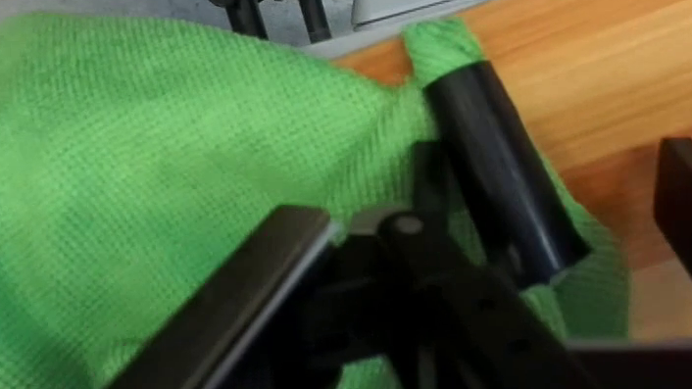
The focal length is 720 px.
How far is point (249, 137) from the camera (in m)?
0.18
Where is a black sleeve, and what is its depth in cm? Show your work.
Position in the image: (503, 171)
Edge pixels: (444, 76), (552, 279)
Apparent size = √((552 − 444)² + (279 − 76)²) = 230 px
Physical size ≈ 5.4 cm
Distance = focal length × physical size ÷ apparent size = 720 × 5.4 ÷ 230 = 16.9 cm
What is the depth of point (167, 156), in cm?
18.1
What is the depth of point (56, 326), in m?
0.18
